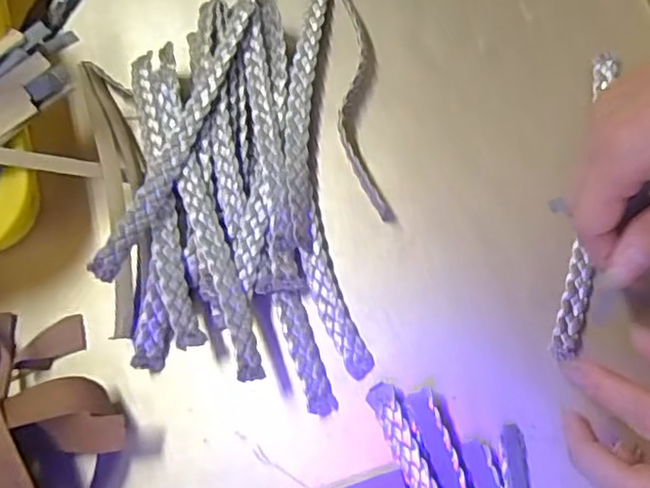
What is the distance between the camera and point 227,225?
339 mm

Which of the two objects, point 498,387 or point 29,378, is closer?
point 498,387

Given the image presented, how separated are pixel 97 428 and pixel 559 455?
0.676ft

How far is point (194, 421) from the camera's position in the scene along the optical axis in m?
0.32

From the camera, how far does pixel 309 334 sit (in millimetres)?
318

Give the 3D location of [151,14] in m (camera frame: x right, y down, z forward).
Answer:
(-0.098, -0.136, 0.404)

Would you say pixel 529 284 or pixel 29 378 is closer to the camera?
pixel 529 284

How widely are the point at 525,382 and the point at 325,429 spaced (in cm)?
9.8

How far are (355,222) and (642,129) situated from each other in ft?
0.51

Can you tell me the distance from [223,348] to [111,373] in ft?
0.18

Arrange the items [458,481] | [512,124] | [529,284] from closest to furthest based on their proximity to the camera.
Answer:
1. [458,481]
2. [529,284]
3. [512,124]

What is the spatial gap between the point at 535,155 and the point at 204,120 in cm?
17.7

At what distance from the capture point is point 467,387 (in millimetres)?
298

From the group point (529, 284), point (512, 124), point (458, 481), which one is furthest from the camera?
point (512, 124)

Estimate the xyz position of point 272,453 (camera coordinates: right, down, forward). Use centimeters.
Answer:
(-2.2, 9.8, 30.7)

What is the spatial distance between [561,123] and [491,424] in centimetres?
16.6

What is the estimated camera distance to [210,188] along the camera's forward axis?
343mm

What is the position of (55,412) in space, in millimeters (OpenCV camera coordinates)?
(-113, 73, 304)

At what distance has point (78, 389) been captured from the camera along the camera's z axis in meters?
0.31

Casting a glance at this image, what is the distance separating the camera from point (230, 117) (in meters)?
0.36

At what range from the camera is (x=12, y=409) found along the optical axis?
309 mm

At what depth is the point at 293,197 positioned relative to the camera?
0.33 m
